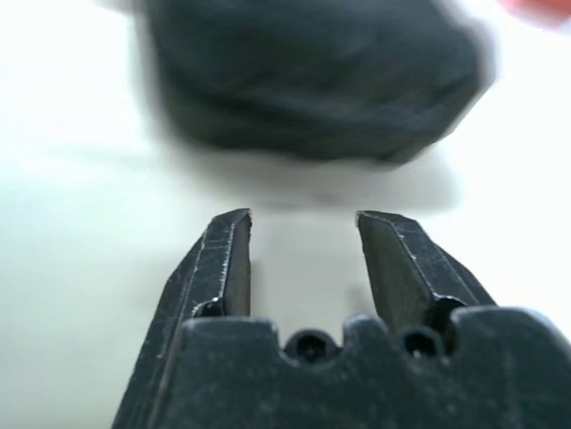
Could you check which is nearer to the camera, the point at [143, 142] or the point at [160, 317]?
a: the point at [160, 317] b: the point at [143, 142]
a
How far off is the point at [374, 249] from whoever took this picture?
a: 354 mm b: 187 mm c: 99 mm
c
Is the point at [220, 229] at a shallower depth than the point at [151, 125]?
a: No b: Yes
b
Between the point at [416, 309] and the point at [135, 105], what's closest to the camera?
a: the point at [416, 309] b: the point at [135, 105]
a
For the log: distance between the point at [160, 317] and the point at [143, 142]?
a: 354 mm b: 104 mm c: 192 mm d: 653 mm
b
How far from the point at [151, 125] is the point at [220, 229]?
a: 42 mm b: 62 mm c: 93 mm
c
